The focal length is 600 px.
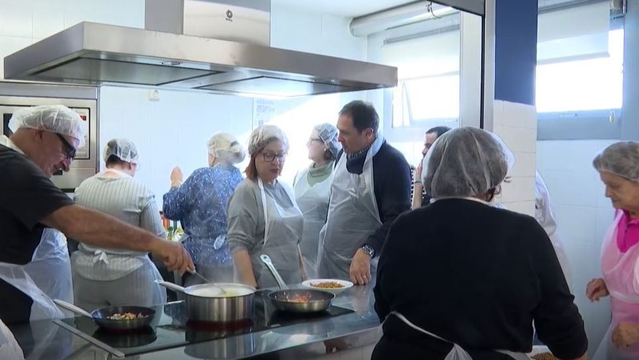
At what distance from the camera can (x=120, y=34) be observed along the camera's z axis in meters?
1.53

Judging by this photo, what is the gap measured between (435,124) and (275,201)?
9.51ft

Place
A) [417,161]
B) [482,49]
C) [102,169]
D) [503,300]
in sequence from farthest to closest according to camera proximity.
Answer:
[417,161] → [102,169] → [482,49] → [503,300]

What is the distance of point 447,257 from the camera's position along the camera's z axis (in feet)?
4.96

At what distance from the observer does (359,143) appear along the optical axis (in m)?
2.72

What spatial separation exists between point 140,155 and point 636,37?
11.4ft

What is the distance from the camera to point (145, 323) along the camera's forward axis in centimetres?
170

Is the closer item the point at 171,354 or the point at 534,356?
the point at 171,354

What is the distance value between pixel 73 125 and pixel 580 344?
71.6 inches

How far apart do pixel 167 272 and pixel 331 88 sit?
1927mm

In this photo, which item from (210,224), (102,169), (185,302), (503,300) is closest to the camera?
(503,300)

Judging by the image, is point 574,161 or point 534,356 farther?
point 574,161

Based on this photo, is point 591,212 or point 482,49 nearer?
point 482,49

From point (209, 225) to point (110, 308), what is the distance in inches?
64.0

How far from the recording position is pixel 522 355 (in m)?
1.57

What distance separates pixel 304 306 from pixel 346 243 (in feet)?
2.89

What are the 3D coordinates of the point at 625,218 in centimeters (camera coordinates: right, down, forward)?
(124, 16, 242)

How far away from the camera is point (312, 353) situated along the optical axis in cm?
171

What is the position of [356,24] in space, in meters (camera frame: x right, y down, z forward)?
(0.35, -1.47, 5.62)

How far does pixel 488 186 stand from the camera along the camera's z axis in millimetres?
1614

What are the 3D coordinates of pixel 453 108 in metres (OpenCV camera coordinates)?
(1.15, -0.62, 5.14)

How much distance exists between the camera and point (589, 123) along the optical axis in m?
3.89

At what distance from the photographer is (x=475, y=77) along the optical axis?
2.71 meters
